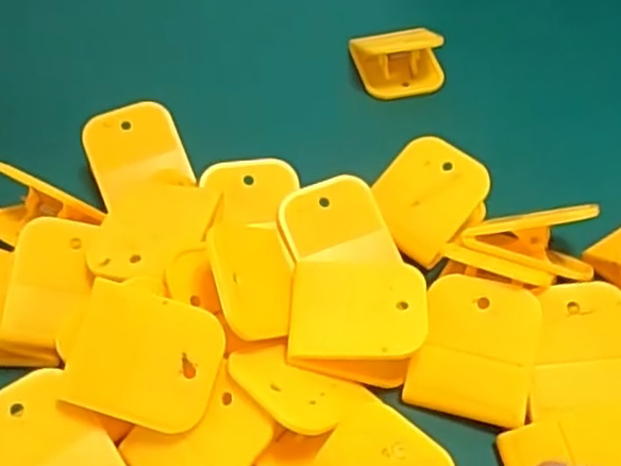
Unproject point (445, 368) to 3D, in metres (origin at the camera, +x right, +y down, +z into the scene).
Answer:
(0.054, 0.054, 0.301)

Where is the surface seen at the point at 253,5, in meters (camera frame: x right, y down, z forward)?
(-0.040, -0.161, 0.533)

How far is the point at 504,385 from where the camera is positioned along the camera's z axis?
29.5cm

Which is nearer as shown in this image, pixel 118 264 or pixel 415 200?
pixel 118 264

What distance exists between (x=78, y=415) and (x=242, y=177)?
129mm

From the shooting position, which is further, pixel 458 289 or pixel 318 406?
pixel 458 289

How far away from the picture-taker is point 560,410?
28.8 centimetres

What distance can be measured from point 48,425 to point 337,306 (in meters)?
0.121

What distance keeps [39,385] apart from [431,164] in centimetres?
20.1

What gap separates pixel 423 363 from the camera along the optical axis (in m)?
0.304

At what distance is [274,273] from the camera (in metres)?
0.316

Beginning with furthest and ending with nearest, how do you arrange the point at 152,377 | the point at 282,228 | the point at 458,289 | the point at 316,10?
the point at 316,10, the point at 282,228, the point at 458,289, the point at 152,377

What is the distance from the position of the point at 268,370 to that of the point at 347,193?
103 millimetres

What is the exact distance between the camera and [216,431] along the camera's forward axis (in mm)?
281

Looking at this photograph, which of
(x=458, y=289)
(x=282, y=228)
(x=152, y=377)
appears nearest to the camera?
(x=152, y=377)

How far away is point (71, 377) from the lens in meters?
0.284

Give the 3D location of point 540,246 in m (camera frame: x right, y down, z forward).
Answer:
(0.099, 0.006, 0.325)

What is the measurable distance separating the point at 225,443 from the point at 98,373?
0.180 ft

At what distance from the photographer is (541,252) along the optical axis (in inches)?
12.78

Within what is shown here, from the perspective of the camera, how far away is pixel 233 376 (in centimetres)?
28.0

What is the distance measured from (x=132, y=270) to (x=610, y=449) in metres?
0.195

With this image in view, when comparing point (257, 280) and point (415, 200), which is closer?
point (257, 280)

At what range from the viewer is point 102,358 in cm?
28.3
